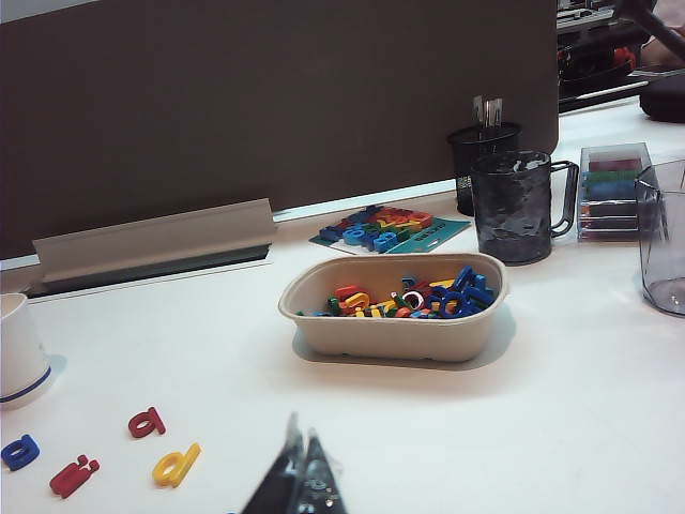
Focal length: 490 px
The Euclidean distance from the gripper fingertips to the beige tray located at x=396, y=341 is 28 centimeters.
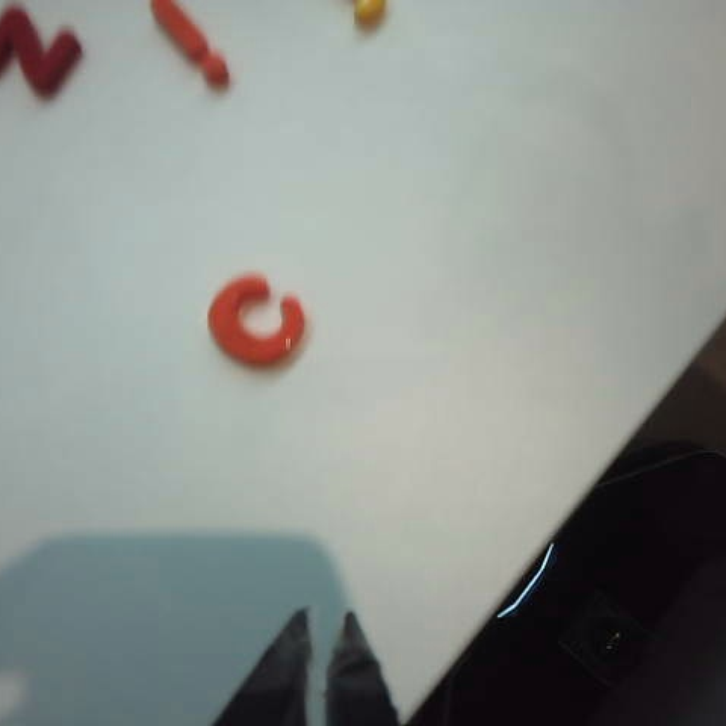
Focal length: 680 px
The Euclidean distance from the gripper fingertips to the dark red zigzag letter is 18 centimeters.
